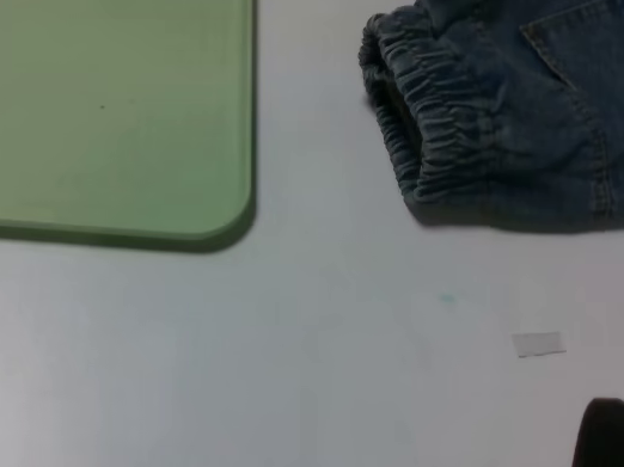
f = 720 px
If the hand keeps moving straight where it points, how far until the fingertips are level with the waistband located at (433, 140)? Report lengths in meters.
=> 0.281 m from the fingertips.
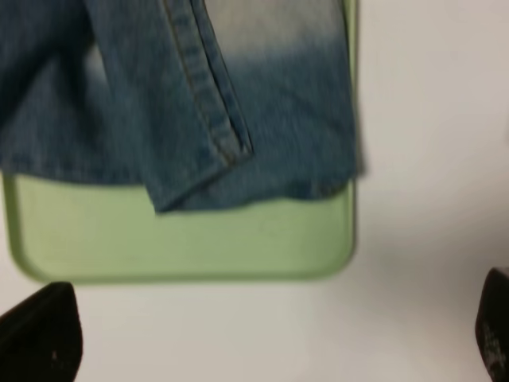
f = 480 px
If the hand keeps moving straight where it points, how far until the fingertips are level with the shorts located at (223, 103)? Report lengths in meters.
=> 0.222 m from the fingertips.
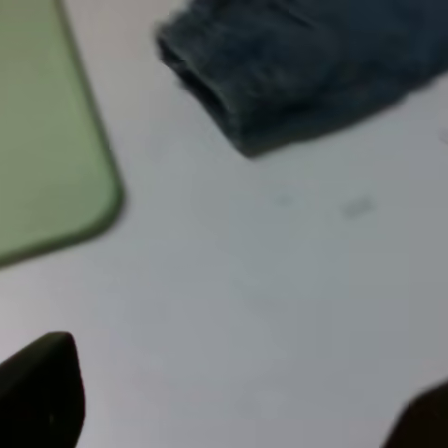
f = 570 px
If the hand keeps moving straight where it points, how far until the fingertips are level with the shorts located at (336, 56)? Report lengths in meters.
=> 0.361 m from the fingertips.
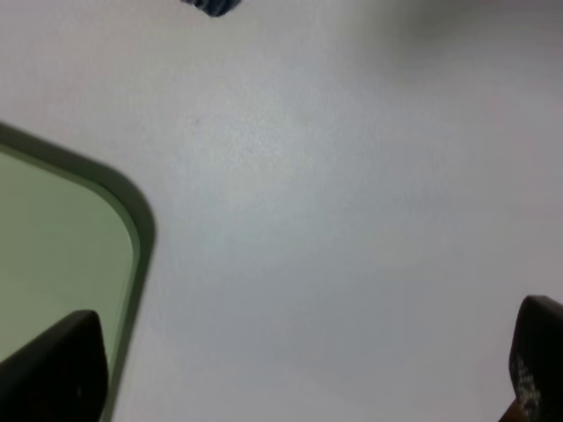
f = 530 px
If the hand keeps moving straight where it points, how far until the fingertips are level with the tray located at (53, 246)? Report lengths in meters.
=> 0.170 m from the fingertips.
